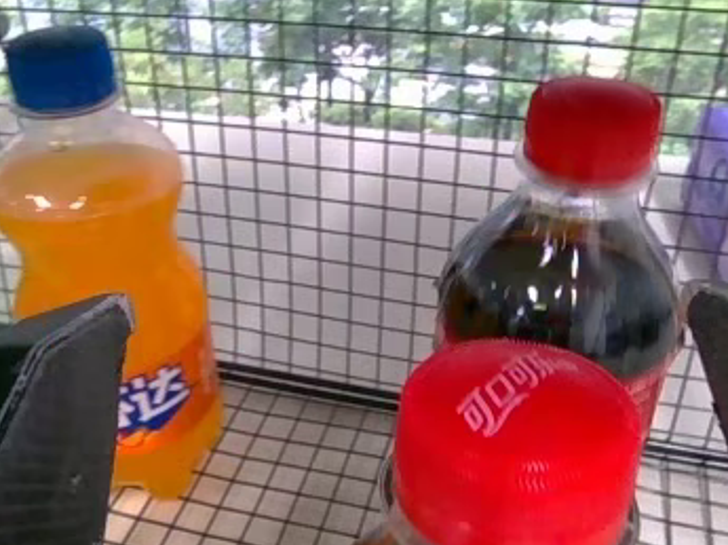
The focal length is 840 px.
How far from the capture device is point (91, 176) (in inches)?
9.16

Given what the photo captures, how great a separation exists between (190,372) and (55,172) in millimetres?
98

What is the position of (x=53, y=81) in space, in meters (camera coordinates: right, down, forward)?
(-0.086, -0.053, 0.225)

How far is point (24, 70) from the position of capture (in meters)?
0.22

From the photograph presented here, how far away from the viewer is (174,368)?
0.29 meters

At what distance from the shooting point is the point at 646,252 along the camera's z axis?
0.677ft

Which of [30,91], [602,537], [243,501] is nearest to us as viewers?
[602,537]

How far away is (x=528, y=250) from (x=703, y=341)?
0.296 feet

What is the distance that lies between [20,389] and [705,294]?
0.253 feet

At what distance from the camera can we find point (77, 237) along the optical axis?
234 millimetres

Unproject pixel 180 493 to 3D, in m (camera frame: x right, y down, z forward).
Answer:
(-0.069, 0.083, 0.308)

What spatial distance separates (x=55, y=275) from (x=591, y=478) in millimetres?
193

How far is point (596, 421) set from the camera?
9.6cm

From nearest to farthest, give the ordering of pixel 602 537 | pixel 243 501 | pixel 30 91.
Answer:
pixel 602 537
pixel 30 91
pixel 243 501

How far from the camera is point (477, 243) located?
20.5 centimetres

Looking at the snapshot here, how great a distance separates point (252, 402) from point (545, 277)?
0.630 ft

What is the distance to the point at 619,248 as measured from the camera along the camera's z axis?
0.20 meters

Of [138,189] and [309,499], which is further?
[309,499]

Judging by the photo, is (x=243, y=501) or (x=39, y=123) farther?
(x=243, y=501)

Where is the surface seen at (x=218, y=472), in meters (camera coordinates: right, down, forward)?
(-0.056, 0.077, 0.317)

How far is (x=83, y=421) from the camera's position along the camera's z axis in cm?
8.3

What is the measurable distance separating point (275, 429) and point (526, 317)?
17.5cm

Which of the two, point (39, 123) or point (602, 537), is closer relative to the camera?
point (602, 537)
